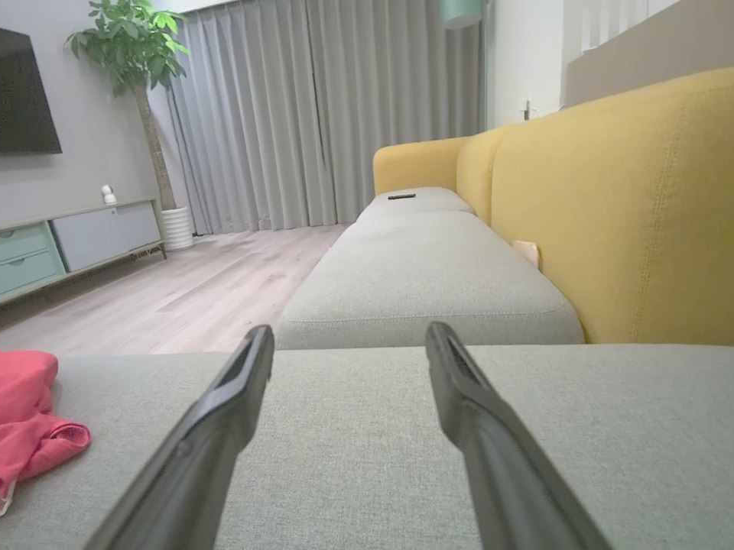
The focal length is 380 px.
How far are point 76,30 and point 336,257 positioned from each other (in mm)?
3226

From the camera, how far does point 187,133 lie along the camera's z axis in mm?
3874

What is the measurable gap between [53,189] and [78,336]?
4.871 ft

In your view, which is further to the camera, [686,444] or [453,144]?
[453,144]

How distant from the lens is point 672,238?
0.531 m

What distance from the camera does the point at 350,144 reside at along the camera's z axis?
3772 mm

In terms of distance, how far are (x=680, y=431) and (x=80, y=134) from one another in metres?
3.601

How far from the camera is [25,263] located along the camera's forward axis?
1.895m

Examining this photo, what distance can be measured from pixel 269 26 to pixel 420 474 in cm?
415.9

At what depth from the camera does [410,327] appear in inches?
26.12

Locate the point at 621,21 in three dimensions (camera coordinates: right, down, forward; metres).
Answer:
(0.985, -0.983, 1.538)

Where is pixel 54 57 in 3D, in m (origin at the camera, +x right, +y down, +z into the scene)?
(-2.172, -1.523, 2.529)

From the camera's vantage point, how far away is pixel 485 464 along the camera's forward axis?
2.68 inches

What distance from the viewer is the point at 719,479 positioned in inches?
9.67

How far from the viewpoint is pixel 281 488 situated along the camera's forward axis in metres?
0.258

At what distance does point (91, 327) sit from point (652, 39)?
2333mm

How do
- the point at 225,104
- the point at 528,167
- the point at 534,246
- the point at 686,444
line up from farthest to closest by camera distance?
1. the point at 225,104
2. the point at 528,167
3. the point at 534,246
4. the point at 686,444

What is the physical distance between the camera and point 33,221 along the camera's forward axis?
1.951m

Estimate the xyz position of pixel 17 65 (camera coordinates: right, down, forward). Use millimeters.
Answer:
(-2122, -1286, 2171)

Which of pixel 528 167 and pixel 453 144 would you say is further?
pixel 453 144

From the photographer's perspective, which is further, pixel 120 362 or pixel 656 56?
pixel 656 56

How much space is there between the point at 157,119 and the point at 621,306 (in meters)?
4.094

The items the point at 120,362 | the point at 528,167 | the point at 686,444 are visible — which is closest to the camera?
the point at 686,444
